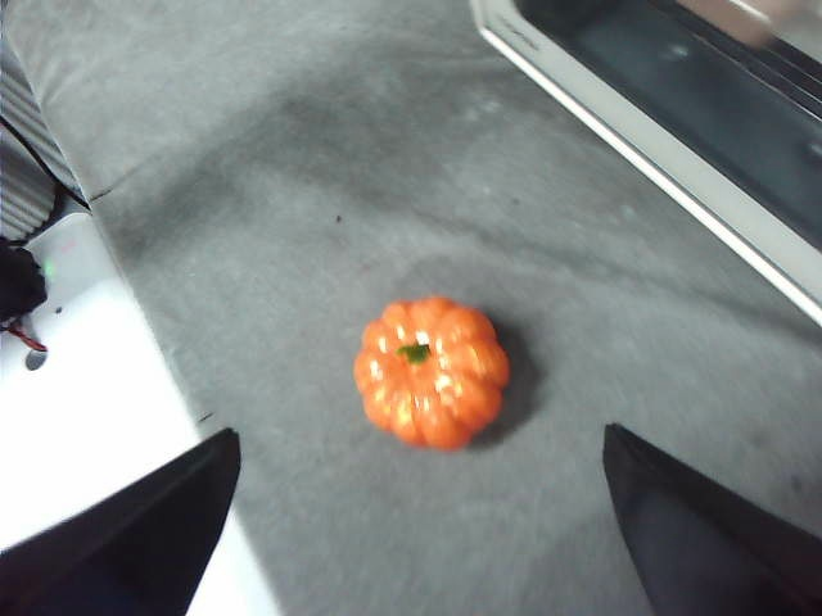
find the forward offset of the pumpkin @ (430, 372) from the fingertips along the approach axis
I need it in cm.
15.7 cm
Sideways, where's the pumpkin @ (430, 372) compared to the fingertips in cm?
0.4 cm right
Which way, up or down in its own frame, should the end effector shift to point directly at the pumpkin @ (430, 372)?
down
